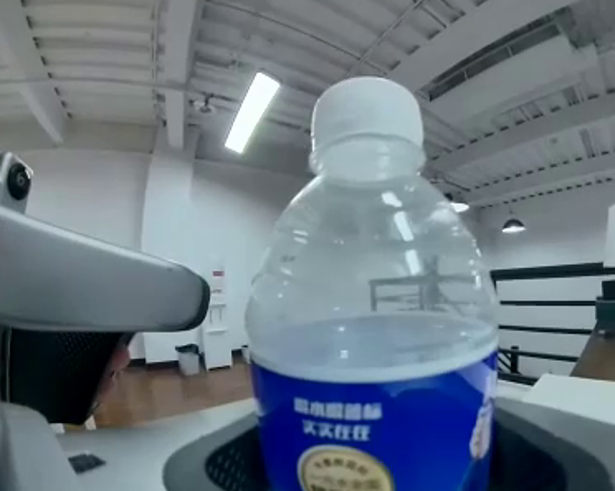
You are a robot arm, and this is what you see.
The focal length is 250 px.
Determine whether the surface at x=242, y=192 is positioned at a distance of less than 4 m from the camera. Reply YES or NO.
YES
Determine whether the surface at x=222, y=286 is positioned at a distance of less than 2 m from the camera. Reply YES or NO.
NO
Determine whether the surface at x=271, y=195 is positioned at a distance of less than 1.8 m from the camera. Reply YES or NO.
NO
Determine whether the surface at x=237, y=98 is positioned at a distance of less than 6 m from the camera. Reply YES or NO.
YES
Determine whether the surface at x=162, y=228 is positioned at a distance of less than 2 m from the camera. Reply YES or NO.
NO
